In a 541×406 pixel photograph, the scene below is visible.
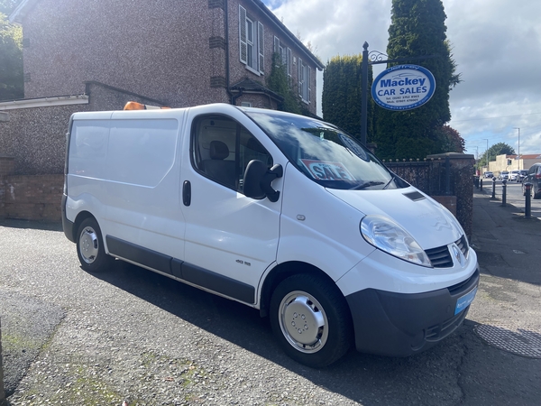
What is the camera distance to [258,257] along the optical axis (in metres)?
3.71

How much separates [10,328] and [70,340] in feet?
2.11

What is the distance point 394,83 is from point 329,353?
6.37m

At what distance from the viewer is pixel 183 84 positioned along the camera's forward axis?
13789 millimetres

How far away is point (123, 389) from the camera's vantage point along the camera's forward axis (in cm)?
306

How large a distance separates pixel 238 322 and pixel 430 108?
38.3 ft

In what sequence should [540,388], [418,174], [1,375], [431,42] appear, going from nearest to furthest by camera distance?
[1,375] → [540,388] → [418,174] → [431,42]

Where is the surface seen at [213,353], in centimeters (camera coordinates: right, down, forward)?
(-48, 127, 365)

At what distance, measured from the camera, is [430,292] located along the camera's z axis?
3092 mm

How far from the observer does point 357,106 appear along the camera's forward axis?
17.7 m

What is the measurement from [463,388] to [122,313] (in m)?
3.21

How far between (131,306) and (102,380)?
153 centimetres

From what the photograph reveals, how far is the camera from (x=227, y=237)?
3961 millimetres

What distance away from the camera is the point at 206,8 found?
1309 cm

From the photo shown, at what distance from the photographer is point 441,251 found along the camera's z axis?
3.38m

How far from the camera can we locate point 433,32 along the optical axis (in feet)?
44.5

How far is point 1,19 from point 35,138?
68.9 ft

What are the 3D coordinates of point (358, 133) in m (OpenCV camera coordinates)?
(3.57, -2.80, 17.52)

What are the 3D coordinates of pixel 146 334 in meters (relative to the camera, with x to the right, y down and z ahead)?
(-1.14, 1.20, 3.96)

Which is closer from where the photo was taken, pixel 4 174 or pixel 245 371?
pixel 245 371

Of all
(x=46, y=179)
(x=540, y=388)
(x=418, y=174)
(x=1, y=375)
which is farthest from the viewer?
(x=46, y=179)

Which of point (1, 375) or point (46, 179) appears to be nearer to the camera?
point (1, 375)

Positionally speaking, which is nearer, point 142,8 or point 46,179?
point 46,179
